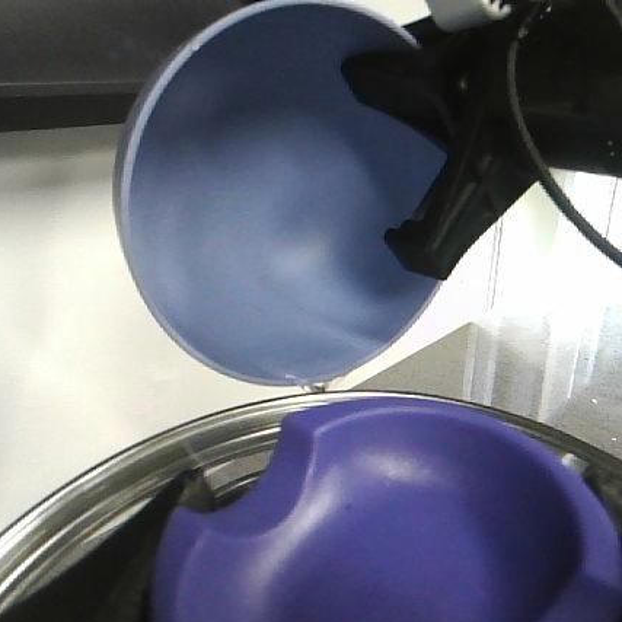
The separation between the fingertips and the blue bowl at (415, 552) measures 2 cm.
